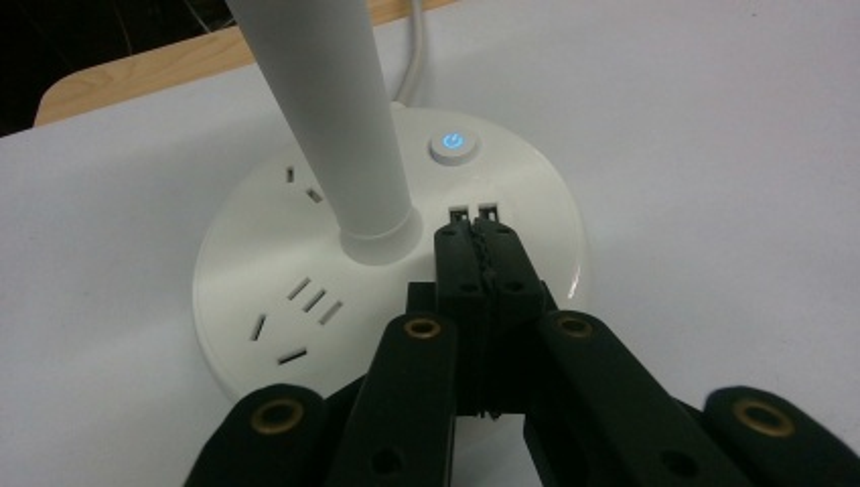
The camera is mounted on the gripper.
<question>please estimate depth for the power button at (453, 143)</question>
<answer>Around 5.7 inches.</answer>
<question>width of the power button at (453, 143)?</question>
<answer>0.6 inches</answer>
